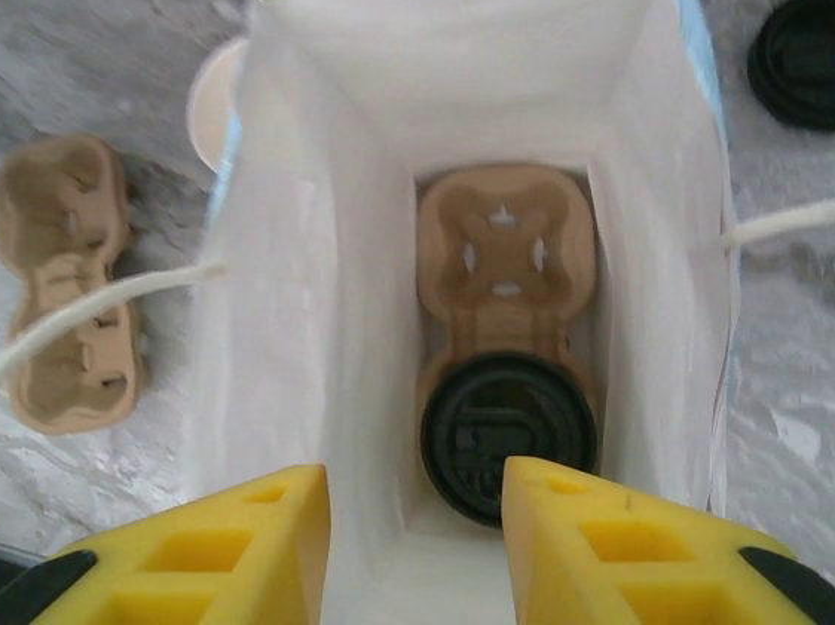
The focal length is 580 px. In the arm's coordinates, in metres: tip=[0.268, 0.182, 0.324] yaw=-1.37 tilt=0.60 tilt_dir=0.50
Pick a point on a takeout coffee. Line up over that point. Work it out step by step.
Takeout coffee: at (508, 432)
Going straight down, the gripper lands at: (498, 389)
Error right in the picture ~ 0.005 m
Error up in the picture ~ -0.021 m
Picture right, in the arm's axes = (cos(yaw), sin(yaw)) = (cos(-1.37), sin(-1.37)) = (0.199, -0.980)
Picture up, in the arm's axes = (-sin(yaw), cos(yaw)) = (0.980, 0.199)
Move = error right * picture right + error up * picture up = 0.005 * (0.199, -0.980) + (-0.021) * (0.980, 0.199) = (-0.020, -0.009) m
Target = tip + move = (0.268, 0.182) + (-0.020, -0.009) = (0.248, 0.173) m
Length of the move = sqrt((-0.020)**2 + (-0.009)**2) = 0.022 m
Already lined up (within 0.02 m)? 0.022 >= 0.02, so no
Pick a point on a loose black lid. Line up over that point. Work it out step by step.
Loose black lid: at (825, 57)
Going straight down, the gripper lands at: (498, 389)
Error right in the picture ~ 0.204 m
Error up in the picture ~ 0.193 m
Picture right, in the arm's axes = (cos(yaw), sin(yaw)) = (cos(-1.37), sin(-1.37)) = (0.199, -0.980)
Picture up, in the arm's axes = (-sin(yaw), cos(yaw)) = (0.980, 0.199)
Move = error right * picture right + error up * picture up = 0.204 * (0.199, -0.980) + 0.193 * (0.980, 0.199) = (0.230, -0.162) m
Target = tip + move = (0.268, 0.182) + (0.230, -0.162) = (0.498, 0.020) m
Length of the move = sqrt(0.230**2 + (-0.162)**2) = 0.281 m
Already lined up (within 0.02 m)? 0.281 >= 0.02, so no
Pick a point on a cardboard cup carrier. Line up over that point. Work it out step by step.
Cardboard cup carrier: at (505, 247)
Going straight down, the gripper lands at: (498, 389)
Error right in the picture ~ 0.003 m
Error up in the picture ~ 0.088 m
Picture right, in the arm's axes = (cos(yaw), sin(yaw)) = (cos(-1.37), sin(-1.37)) = (0.199, -0.980)
Picture up, in the arm's axes = (-sin(yaw), cos(yaw)) = (0.980, 0.199)
Move = error right * picture right + error up * picture up = 0.003 * (0.199, -0.980) + 0.088 * (0.980, 0.199) = (0.087, 0.015) m
Target = tip + move = (0.268, 0.182) + (0.087, 0.015) = (0.355, 0.197) m
Length of the move = sqrt(0.087**2 + 0.015**2) = 0.088 m
Already lined up (within 0.02 m)? 0.088 >= 0.02, so no
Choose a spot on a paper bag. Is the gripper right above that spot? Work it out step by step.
Paper bag: at (306, 208)
Going straight down, the gripper lands at: (498, 389)
Error right in the picture ~ -0.057 m
Error up in the picture ~ 0.072 m
Picture right, in the arm's axes = (cos(yaw), sin(yaw)) = (cos(-1.37), sin(-1.37)) = (0.199, -0.980)
Picture up, in the arm's axes = (-sin(yaw), cos(yaw)) = (0.980, 0.199)
Move = error right * picture right + error up * picture up = -0.057 * (0.199, -0.980) + 0.072 * (0.980, 0.199) = (0.059, 0.070) m
Target = tip + move = (0.268, 0.182) + (0.059, 0.070) = (0.327, 0.252) m
Length of the move = sqrt(0.059**2 + 0.070**2) = 0.092 m
Lined up (within 0.02 m)? 0.092 >= 0.02, so no
